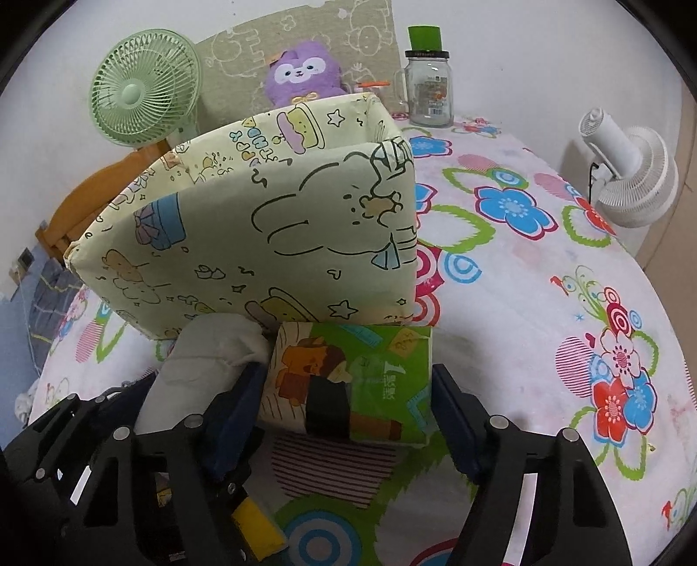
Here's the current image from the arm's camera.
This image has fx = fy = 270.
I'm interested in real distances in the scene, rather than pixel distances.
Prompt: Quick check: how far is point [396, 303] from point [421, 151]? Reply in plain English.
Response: Estimated: 26 cm.

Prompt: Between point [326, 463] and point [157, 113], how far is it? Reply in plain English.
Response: They're about 48 cm apart.

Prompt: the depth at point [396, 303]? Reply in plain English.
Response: I'd say 12 cm.

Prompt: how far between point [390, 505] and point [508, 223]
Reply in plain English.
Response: The distance is about 21 cm.

